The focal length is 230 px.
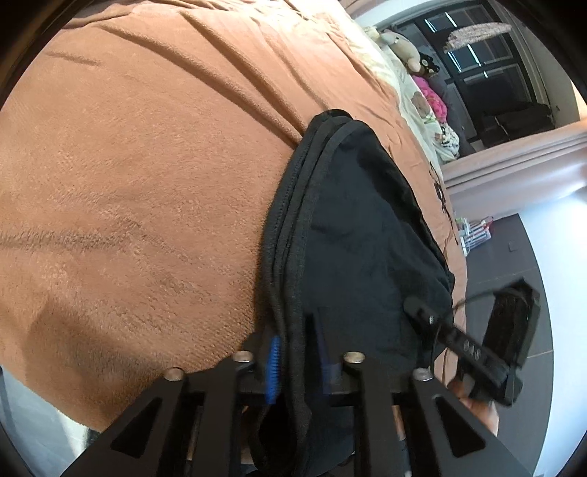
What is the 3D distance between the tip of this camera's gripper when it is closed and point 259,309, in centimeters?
1.9

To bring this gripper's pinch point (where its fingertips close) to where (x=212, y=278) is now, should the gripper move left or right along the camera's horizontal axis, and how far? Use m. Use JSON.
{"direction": "left", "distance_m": 0.042}

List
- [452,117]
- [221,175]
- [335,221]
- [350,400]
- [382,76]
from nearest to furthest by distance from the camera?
[350,400] → [221,175] → [335,221] → [382,76] → [452,117]

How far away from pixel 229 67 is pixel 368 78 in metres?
0.561

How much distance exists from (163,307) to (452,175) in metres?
1.906

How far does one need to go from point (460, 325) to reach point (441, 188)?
612 millimetres

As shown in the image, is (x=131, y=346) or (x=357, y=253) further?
(x=357, y=253)

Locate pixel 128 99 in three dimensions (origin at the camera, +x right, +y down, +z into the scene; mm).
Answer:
(-105, -98, 91)

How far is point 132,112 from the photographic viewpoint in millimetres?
94

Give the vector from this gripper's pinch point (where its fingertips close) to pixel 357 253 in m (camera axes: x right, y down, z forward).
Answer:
(0.055, -0.035, 0.056)

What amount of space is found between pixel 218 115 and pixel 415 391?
0.194 m

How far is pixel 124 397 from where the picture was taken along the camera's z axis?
0.063 meters

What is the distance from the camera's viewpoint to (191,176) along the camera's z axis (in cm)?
11.8

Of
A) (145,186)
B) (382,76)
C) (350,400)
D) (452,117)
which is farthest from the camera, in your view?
(452,117)

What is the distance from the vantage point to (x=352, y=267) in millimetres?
178

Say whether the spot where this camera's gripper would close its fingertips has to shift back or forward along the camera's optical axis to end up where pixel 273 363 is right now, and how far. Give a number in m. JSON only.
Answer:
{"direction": "back", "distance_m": 0.053}

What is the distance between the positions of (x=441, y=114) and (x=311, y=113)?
1.739 meters

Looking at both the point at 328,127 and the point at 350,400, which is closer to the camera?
the point at 350,400

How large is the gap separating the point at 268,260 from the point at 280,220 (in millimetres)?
27

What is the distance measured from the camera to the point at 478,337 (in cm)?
118.2

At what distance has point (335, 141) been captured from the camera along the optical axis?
0.186 m

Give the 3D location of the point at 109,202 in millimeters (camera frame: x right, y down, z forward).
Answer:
(-87, -24, 80)

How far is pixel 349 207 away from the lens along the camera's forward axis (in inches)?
7.54

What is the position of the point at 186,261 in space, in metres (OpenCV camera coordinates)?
(-0.053, 0.004, 0.106)

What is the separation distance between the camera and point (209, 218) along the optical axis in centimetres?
12.1

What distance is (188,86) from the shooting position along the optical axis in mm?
126

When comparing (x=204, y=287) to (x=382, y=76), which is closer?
(x=204, y=287)
